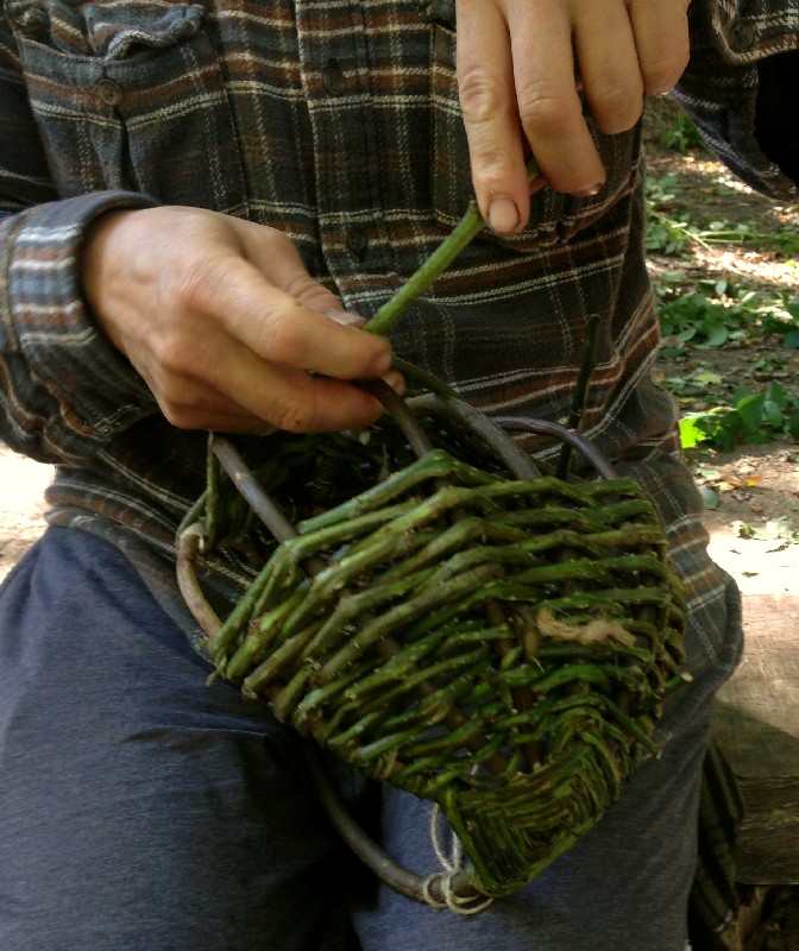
Input: Quick check: width of the bramble stem at pixel 433,265 (centimetres)? Use a full sentence.
Output: The physical width of the bramble stem at pixel 433,265 comes out to 0.8 cm.
Input: Set the gripper width for the woven green basket at pixel 447,618: how wide is it (centimetres)? Use a full sentence.
Output: The woven green basket at pixel 447,618 has a width of 20.8 cm.
Input: What's the 3D distance the bramble stem at pixel 433,265 to the woven green basket at pixel 447,618 (centimetres)? Use a full sentence.
Output: Measured point to point, the bramble stem at pixel 433,265 and the woven green basket at pixel 447,618 are 14.8 cm apart.
